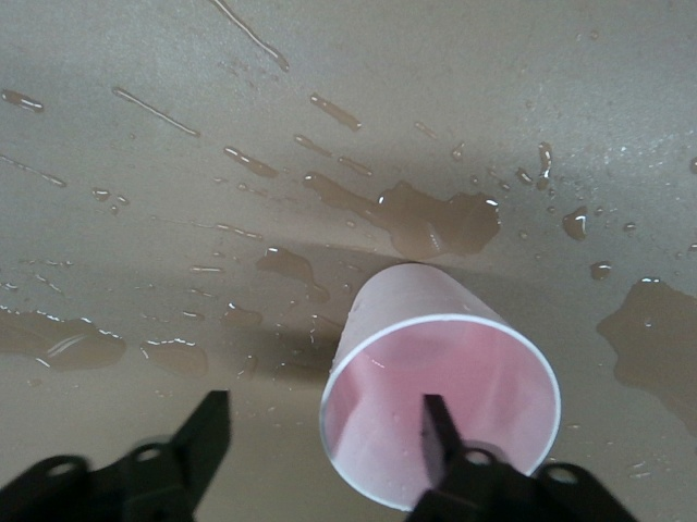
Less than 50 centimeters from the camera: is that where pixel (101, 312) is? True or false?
true

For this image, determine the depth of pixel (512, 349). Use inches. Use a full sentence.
The distance from the camera to pixel (512, 349) is 6.3 inches.

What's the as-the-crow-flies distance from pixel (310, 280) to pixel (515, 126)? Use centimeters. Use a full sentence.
In the real scene, pixel (310, 280) and pixel (515, 126) are separated by 11.8 centimeters, point to point.

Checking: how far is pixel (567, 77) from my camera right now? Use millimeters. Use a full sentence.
Pixel (567, 77) appears at a camera distance of 181 millimeters.

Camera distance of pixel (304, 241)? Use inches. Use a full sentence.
The camera is separated from pixel (304, 241) by 8.0 inches.

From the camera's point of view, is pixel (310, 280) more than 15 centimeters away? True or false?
true

